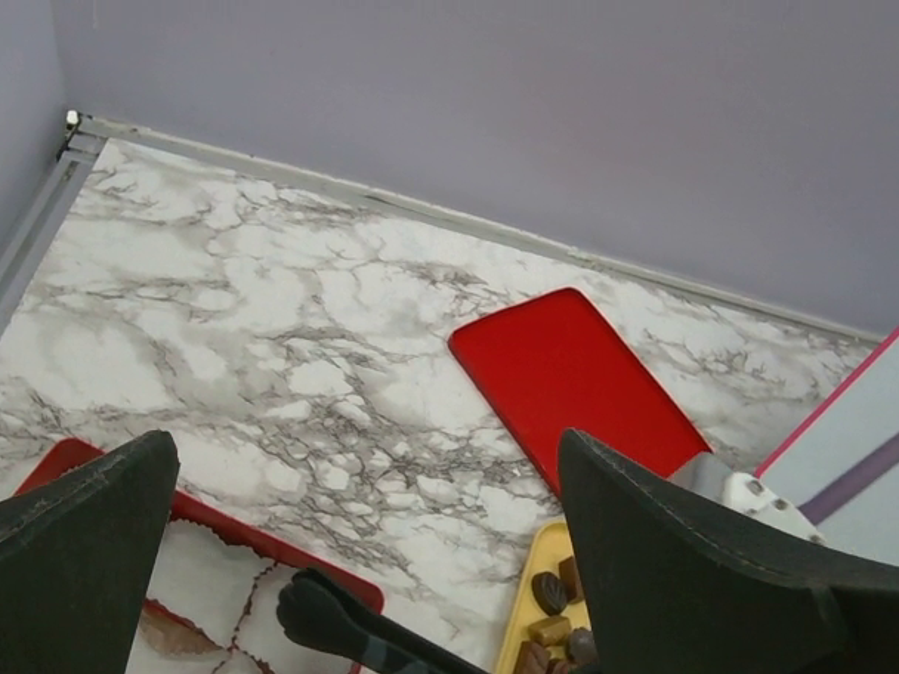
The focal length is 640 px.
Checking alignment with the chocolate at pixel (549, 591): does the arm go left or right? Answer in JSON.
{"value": "right"}

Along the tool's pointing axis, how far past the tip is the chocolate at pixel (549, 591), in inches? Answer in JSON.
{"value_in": 4.3}

